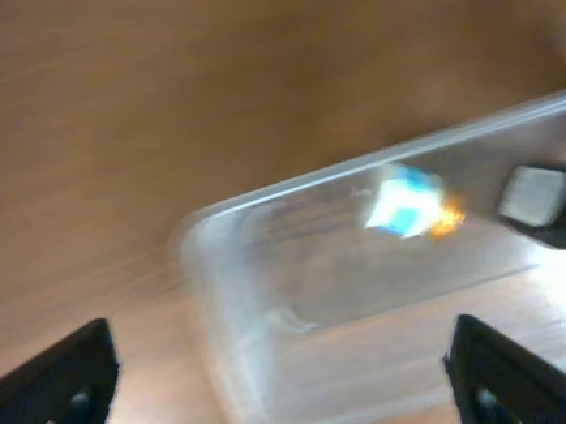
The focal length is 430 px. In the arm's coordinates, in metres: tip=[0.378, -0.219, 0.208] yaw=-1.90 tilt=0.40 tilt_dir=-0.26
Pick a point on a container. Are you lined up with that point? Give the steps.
Container: at (333, 299)
Spot straight below the gripper: (294, 220)
Error right in the image ≈ 0.029 m
Error up in the image ≈ -0.059 m
Image right, in the arm's axes = (cos(yaw), sin(yaw)) = (cos(-1.90), sin(-1.90)) = (-0.323, -0.946)
Image up, in the arm's axes = (-sin(yaw), cos(yaw)) = (0.946, -0.323)
Move = error right × image right + error up × image up = 0.029 × (-0.323, -0.946) + (-0.059) × (0.946, -0.323) = (-0.065, -0.008) m
Target = tip + move = (0.378, -0.219) + (-0.065, -0.008) = (0.313, -0.227) m
Length of the move = √((-0.065)² + (-0.008)²) = 0.065 m
Lined up (within 0.02 m)? 0.065 ≥ 0.02, so no
